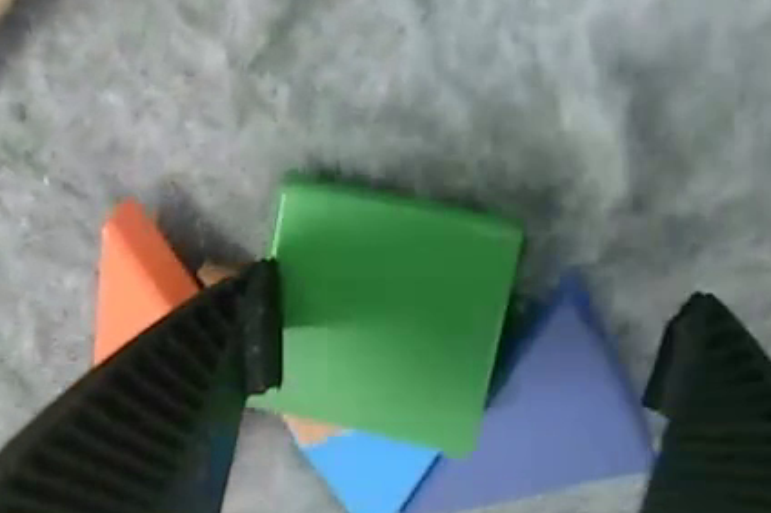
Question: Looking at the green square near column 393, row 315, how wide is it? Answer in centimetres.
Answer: 3.3 centimetres

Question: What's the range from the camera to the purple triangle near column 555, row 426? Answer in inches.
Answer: 5.3 inches

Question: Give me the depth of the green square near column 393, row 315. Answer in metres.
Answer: 0.123 metres

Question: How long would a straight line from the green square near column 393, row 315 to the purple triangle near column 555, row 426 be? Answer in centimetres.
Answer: 3.5 centimetres

